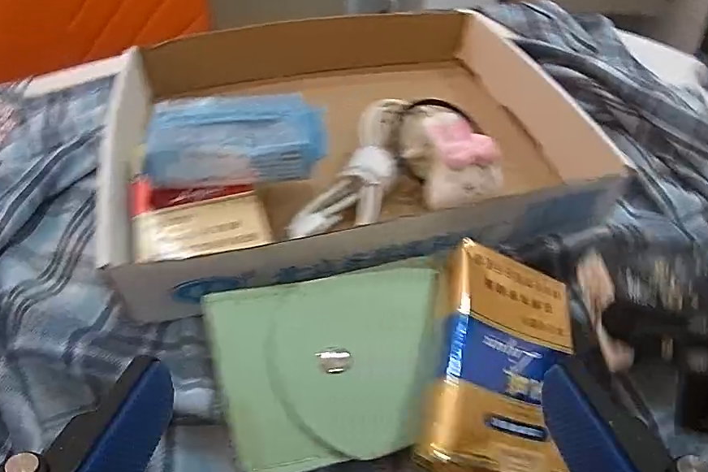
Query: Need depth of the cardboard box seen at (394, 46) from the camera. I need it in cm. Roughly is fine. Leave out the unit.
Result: 33
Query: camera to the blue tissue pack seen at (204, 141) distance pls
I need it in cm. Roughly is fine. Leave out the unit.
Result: 20
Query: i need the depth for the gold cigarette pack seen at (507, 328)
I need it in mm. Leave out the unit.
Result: 164
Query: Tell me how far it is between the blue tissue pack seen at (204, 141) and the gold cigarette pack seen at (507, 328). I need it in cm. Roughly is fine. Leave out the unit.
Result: 14
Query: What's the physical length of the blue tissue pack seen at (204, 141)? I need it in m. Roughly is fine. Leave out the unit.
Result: 0.08
